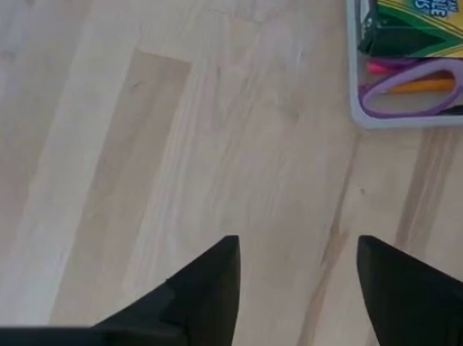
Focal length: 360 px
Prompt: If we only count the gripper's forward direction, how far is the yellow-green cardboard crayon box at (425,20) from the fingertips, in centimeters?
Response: 15.5

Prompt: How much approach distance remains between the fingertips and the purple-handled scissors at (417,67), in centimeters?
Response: 17.1

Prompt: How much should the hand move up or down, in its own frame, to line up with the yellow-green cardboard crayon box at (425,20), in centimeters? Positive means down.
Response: -7.9

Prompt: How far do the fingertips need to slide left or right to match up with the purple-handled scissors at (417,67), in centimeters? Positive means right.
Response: 9.4

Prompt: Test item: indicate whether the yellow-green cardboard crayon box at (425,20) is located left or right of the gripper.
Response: right

